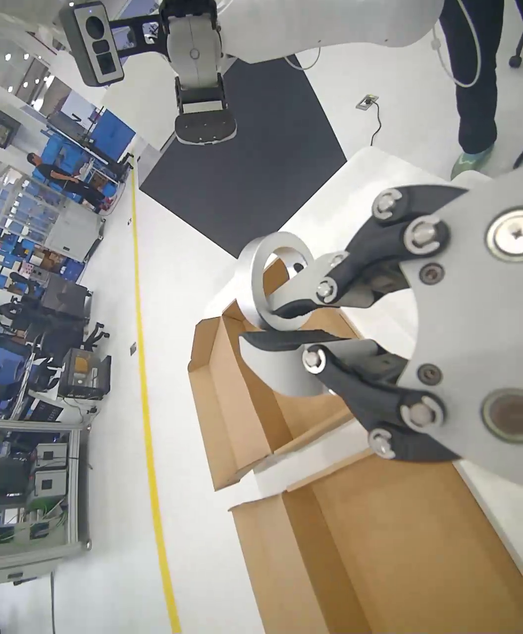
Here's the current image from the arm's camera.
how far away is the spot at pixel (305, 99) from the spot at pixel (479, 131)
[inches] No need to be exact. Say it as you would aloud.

Twenty-nine inches

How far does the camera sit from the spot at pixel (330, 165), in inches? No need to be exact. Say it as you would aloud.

Forty-four inches

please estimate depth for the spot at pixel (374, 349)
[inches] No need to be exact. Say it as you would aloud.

Four inches

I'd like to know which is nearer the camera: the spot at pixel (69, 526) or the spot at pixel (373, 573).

The spot at pixel (373, 573)

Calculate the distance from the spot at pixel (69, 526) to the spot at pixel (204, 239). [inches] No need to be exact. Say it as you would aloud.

One hundred eighteen inches

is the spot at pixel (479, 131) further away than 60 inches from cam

No

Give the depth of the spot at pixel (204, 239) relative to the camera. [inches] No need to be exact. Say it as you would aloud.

Ninety-four inches

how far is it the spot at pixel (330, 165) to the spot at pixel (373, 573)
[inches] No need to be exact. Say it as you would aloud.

Fifty-five inches

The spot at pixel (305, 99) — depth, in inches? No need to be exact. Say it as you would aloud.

Thirty-four inches

